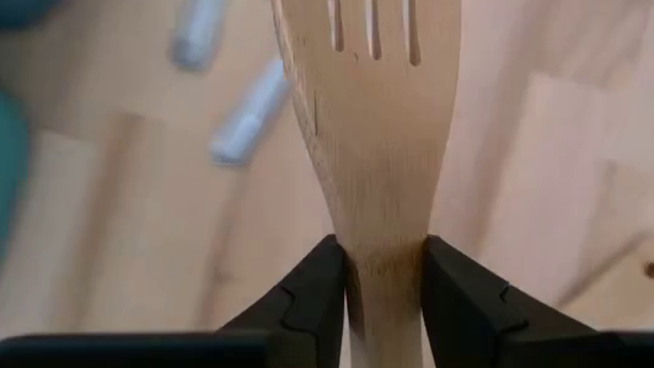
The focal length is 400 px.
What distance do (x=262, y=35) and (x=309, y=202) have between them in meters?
0.101

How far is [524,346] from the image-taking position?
52 millimetres

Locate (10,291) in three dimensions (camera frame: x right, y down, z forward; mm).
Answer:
(-193, 66, 250)

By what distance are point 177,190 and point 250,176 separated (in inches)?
1.75

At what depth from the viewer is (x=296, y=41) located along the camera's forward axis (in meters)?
0.096

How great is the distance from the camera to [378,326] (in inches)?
3.99

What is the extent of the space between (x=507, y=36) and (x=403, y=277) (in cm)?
16.7

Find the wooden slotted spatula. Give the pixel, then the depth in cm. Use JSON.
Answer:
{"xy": [371, 147], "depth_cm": 10.1}

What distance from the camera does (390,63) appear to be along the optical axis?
0.334 feet

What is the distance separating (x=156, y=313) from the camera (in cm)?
23.3

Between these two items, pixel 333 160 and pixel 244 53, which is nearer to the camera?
pixel 333 160

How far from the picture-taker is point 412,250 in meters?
0.103

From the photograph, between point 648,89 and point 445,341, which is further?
point 648,89

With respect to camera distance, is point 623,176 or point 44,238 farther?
point 44,238

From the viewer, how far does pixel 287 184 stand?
22.4 cm

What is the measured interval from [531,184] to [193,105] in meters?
0.193

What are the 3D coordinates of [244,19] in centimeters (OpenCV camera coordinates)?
(-4.8, -9.6, 23.5)

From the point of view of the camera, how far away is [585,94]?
19.9 cm
